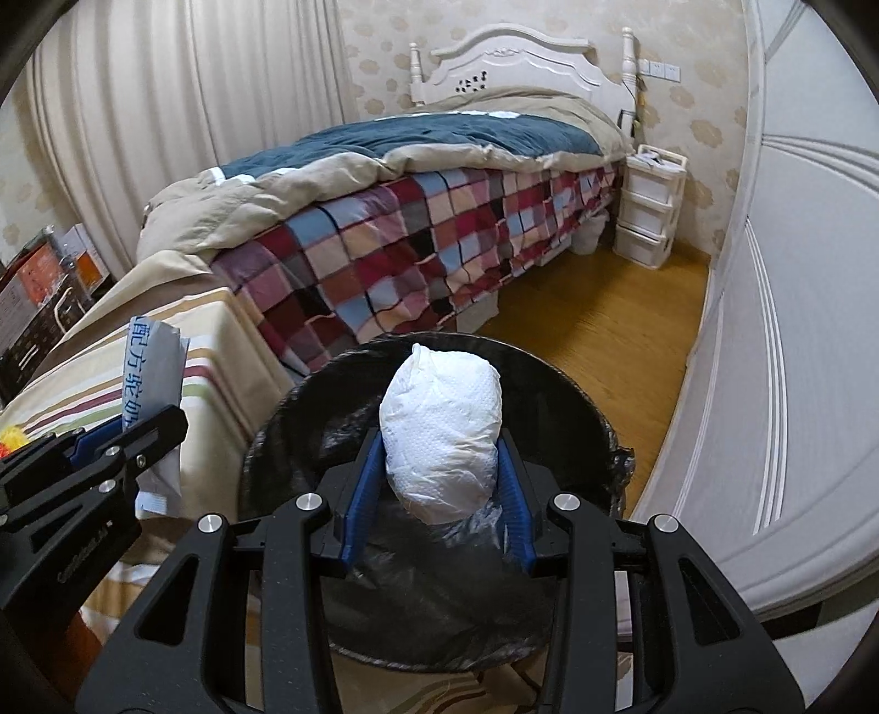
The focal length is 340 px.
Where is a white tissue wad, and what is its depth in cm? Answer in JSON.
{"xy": [441, 429], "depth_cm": 10.3}
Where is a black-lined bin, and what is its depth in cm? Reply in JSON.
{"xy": [549, 396], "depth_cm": 26.8}
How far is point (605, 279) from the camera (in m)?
1.356
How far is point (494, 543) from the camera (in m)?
0.269
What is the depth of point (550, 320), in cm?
119.0
